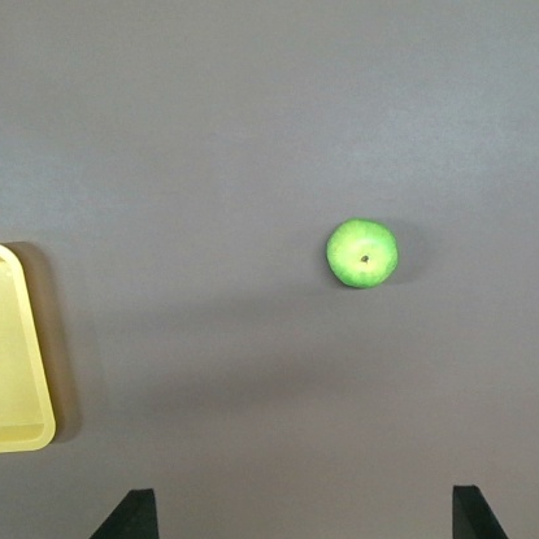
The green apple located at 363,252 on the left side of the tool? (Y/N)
N
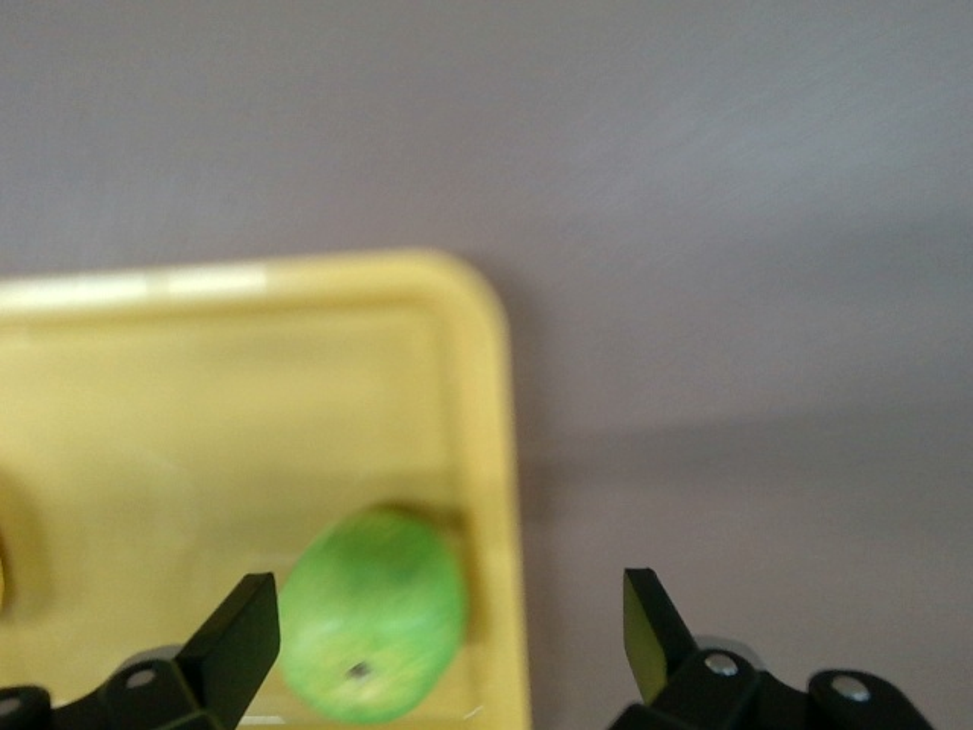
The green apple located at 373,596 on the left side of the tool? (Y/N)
Y
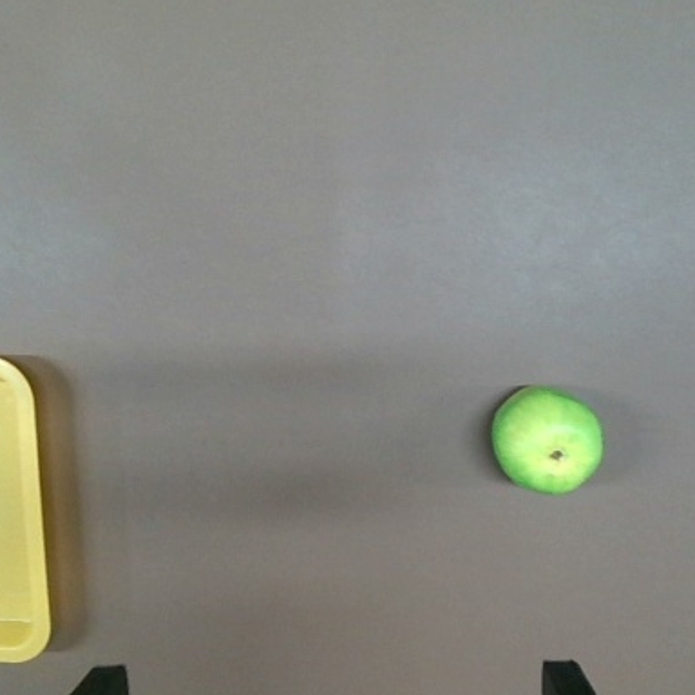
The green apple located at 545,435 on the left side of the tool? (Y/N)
N
